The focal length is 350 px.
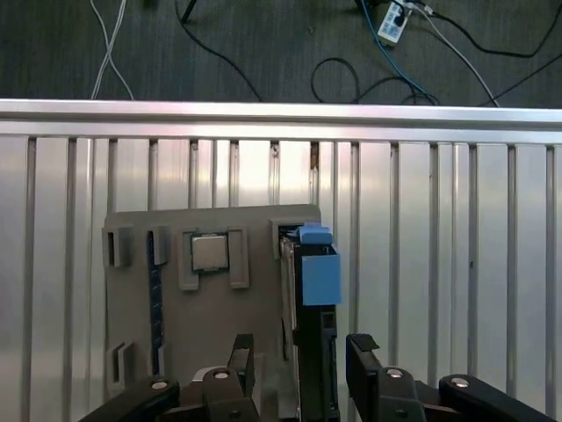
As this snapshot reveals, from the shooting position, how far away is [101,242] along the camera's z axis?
34.1 centimetres

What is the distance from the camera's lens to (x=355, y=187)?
353 mm

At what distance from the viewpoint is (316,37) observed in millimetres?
1196

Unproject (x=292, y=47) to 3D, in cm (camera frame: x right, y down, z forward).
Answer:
(4.8, -57.5, 119.5)

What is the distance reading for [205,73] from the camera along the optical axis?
1.189m

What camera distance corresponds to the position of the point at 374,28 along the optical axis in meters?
1.190

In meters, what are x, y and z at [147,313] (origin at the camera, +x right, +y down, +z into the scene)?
(-0.126, 0.094, 0.331)

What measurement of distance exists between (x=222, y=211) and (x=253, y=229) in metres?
0.035

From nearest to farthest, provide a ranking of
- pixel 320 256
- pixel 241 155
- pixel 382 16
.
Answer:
pixel 320 256 → pixel 241 155 → pixel 382 16

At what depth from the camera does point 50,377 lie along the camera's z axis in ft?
1.103

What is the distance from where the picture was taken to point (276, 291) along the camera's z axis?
1.091 ft

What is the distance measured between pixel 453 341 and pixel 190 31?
1.232 m

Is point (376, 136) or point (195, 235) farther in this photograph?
point (376, 136)

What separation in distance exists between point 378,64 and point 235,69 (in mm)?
492

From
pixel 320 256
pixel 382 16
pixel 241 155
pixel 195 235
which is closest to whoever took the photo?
pixel 320 256

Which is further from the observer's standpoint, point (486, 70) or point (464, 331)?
point (486, 70)

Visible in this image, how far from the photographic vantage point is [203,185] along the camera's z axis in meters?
0.344

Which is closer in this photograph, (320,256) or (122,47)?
(320,256)

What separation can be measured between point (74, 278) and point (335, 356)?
27.5cm

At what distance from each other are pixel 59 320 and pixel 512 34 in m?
1.559

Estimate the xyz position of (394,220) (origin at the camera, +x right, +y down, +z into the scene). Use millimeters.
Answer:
(117, 5, 352)

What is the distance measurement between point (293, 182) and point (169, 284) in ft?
0.508

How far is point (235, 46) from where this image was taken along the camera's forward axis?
119.1cm
